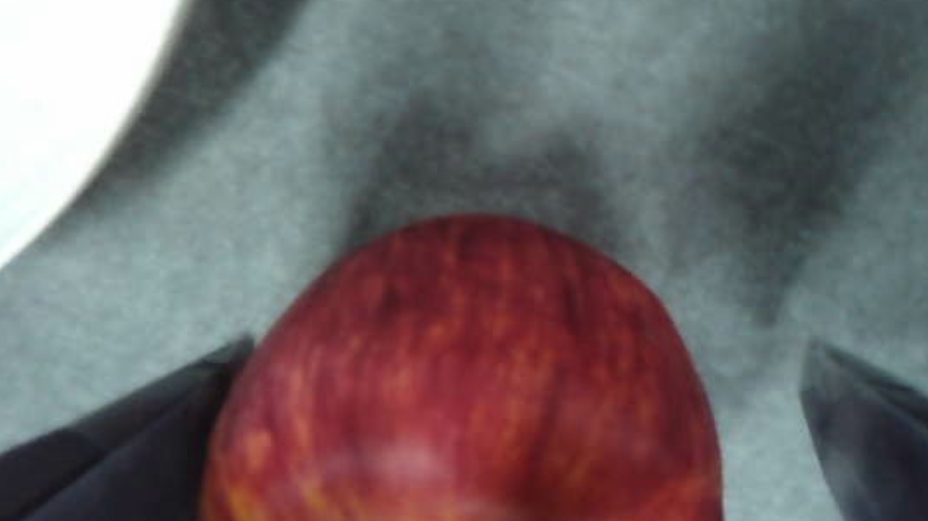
The apple at column 467, row 419 is located 5.3 cm from the end effector's fingertips.
